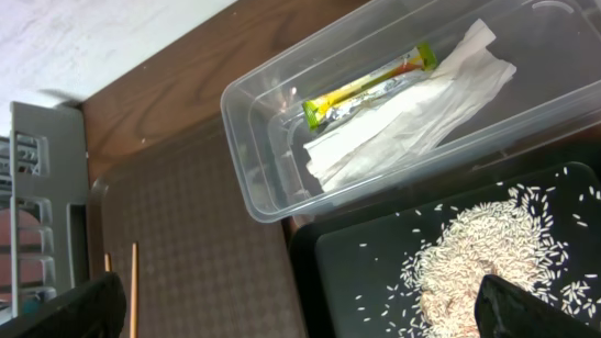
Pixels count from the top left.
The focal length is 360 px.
Comparing the surface at 529,263 and the surface at 323,125, the more distant object is the surface at 323,125.
In this image, the depth of the surface at 433,293 is roughly 313 mm.
A string stretched from the surface at 323,125 to the surface at 529,263 would measure 217 mm.
The estimated distance from the surface at 132,102 to the surface at 121,66 is 59 mm.
The surface at 276,159 sits 379 mm from the camera.
